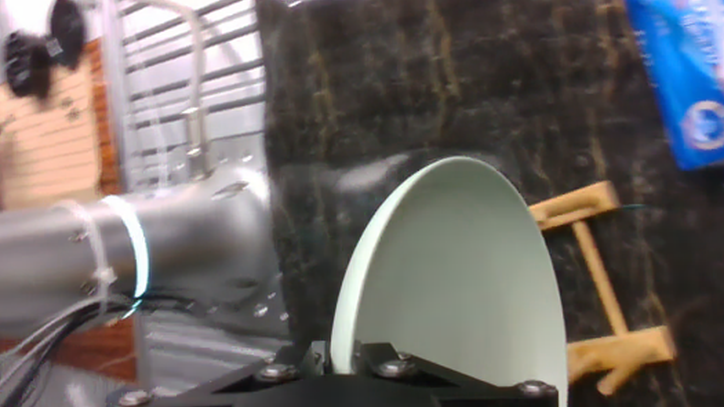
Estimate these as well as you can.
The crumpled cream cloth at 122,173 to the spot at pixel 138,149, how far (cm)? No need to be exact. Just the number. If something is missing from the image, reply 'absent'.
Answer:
absent
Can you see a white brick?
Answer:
No.
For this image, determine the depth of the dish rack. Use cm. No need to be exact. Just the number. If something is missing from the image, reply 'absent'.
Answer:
49
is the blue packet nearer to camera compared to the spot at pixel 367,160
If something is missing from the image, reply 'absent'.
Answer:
Yes.
